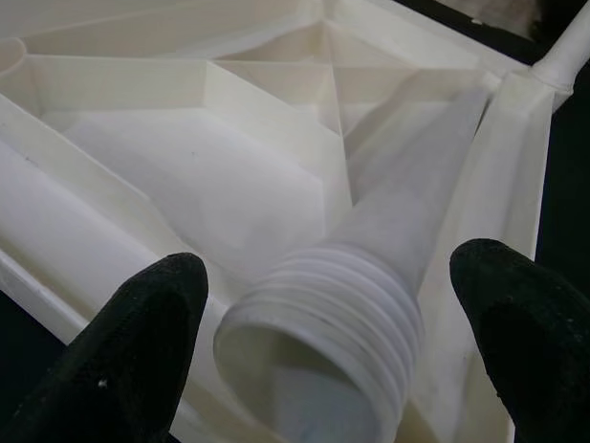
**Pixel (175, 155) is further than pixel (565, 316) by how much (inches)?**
5.1 inches

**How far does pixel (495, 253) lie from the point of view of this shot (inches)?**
3.4 inches

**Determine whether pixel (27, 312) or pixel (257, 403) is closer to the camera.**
pixel (257, 403)

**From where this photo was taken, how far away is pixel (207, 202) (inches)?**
7.0 inches

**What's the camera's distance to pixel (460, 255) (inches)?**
3.8 inches

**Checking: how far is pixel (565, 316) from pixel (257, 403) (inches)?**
2.8 inches

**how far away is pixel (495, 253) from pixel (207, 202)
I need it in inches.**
5.0 inches

